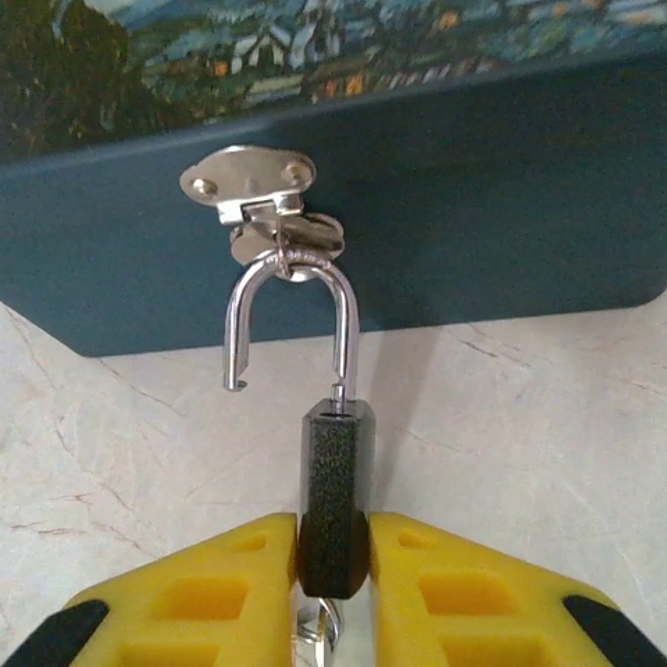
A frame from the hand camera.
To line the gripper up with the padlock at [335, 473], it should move 0.000 m right and 0.014 m up.
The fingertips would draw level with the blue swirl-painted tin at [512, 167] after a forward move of 0.024 m.
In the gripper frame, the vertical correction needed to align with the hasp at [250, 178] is 0.057 m up.
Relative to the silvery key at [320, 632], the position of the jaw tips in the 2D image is higher.
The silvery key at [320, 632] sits 0.025 m from the gripper's fingertips.
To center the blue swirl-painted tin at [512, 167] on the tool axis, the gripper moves 0.029 m right and 0.058 m up.
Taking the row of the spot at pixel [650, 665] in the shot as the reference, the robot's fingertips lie above it.
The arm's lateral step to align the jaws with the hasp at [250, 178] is 0.013 m left.
